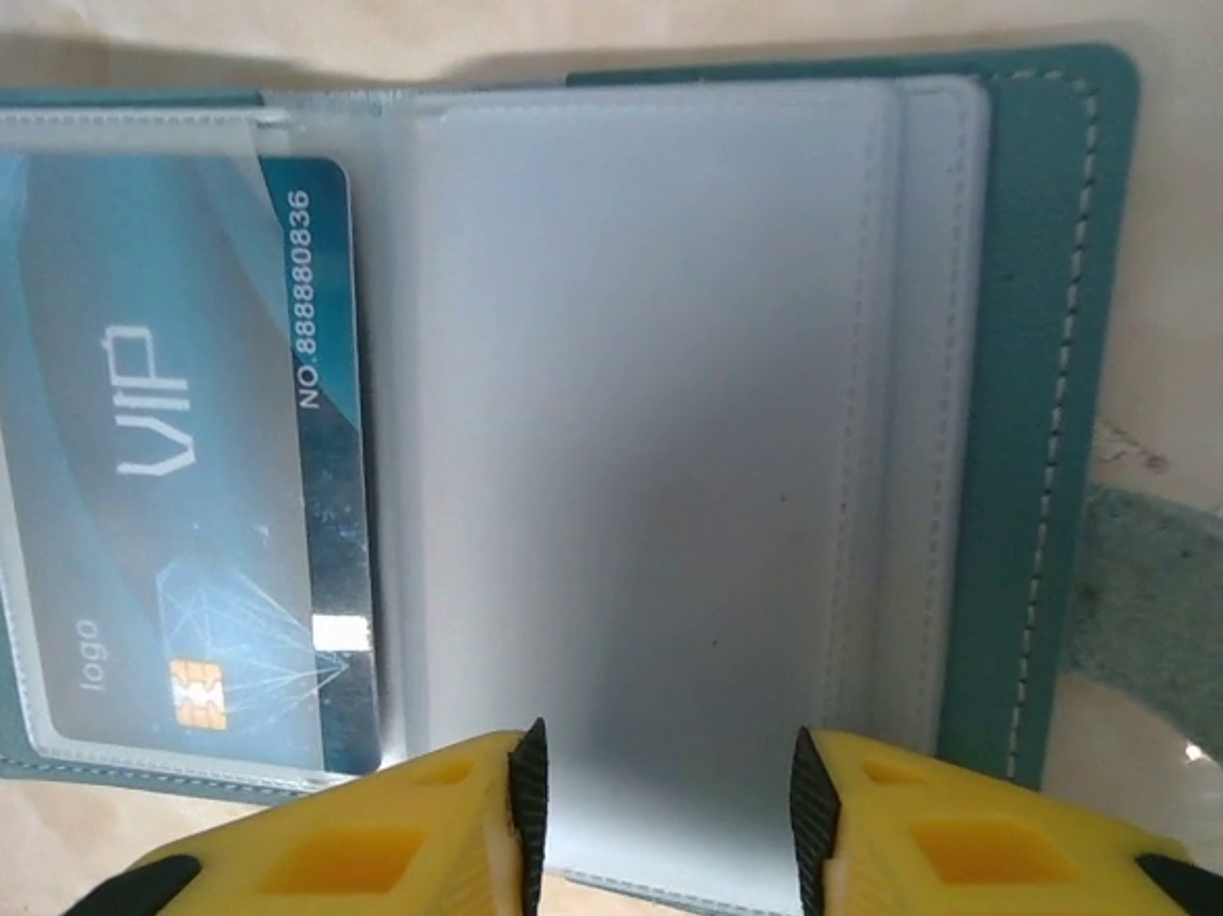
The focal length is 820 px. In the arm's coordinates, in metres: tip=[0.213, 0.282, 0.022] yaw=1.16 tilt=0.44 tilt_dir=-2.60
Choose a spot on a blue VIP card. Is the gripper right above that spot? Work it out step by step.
Blue VIP card: pixel (187, 475)
Where the gripper would land: (687, 744)
Gap right in the picture ≈ -0.068 m
Gap up in the picture ≈ 0.029 m
Picture right, in the arm's axes = (cos(yaw), sin(yaw)) = (cos(1.16), sin(1.16)) = (0.399, 0.917)
Picture up, in the arm's axes = (-sin(yaw), cos(yaw)) = (-0.917, 0.399)
Move = gap right · picture right + gap up · picture up = -0.068 · (0.399, 0.917) + 0.029 · (-0.917, 0.399) = (-0.054, -0.051) m
Goal = tip + move = (0.213, 0.282) + (-0.054, -0.051) = (0.159, 0.231) m
Distance to move = √((-0.054)² + (-0.051)²) = 0.074 m
Lined up (within 0.02 m)? 0.074 ≥ 0.02, so no
